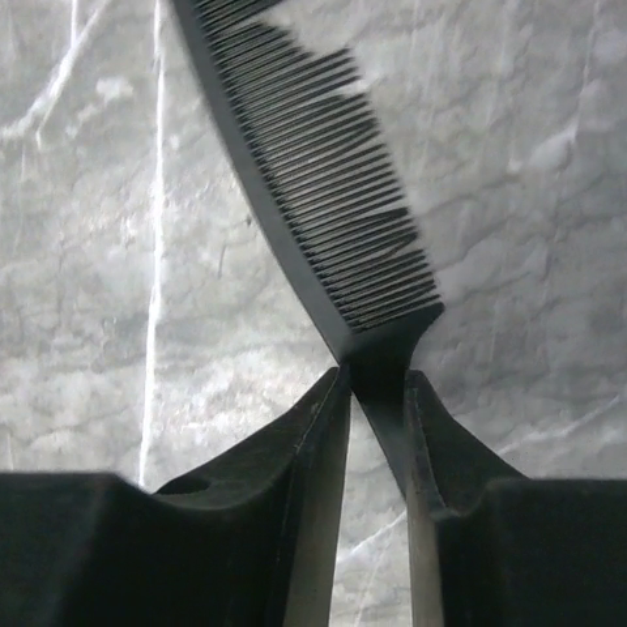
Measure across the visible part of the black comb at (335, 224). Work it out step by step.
Real size: about 3.6 cm
Opposite edges: (271, 249), (403, 199)
Apparent size = sqrt((403 - 271)^2 + (249 - 199)^2) = 141 px
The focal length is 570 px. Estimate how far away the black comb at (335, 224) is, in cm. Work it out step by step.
Depth = focal length * real size / apparent size = 570 * 3.6 / 141 = 14.6 cm
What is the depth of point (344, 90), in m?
0.13
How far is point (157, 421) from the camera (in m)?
0.17
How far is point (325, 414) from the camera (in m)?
0.11
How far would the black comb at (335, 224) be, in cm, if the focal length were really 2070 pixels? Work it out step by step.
Depth = focal length * real size / apparent size = 2070 * 3.6 / 141 = 52.9 cm
